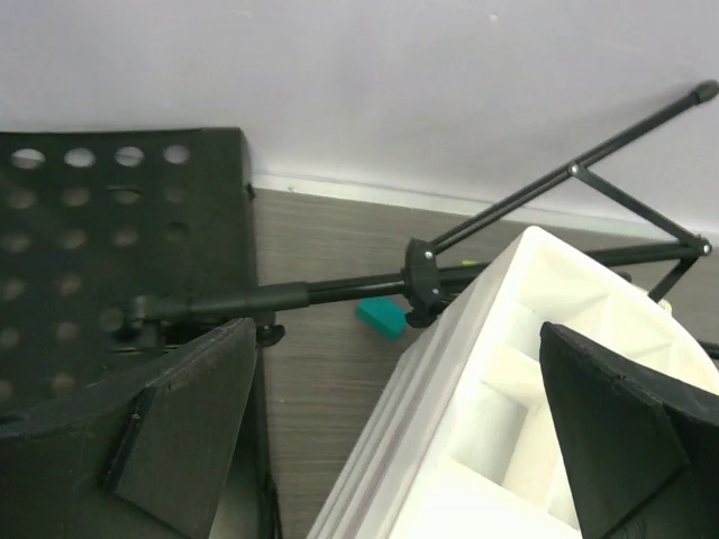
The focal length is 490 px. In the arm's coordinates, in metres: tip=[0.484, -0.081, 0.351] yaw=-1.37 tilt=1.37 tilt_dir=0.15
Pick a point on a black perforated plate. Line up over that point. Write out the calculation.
Black perforated plate: pixel (84, 219)
Spot straight below the gripper: (304, 462)
Gap right in the image ≈ -0.221 m
Gap up in the image ≈ 0.194 m
Image right, in the arm's axes = (cos(yaw), sin(yaw)) = (cos(-1.37), sin(-1.37)) = (0.199, -0.980)
Image up, in the arm's axes = (-sin(yaw), cos(yaw)) = (0.980, 0.199)
Move = gap right × image right + gap up × image up = -0.221 × (0.199, -0.980) + 0.194 × (0.980, 0.199) = (0.146, 0.255) m
Target = tip + move = (0.484, -0.081) + (0.146, 0.255) = (0.630, 0.174) m
Distance to move = √(0.146² + 0.255²) = 0.294 m
Lined up before moving (within 0.02 m)? 0.294 ≥ 0.02, so no
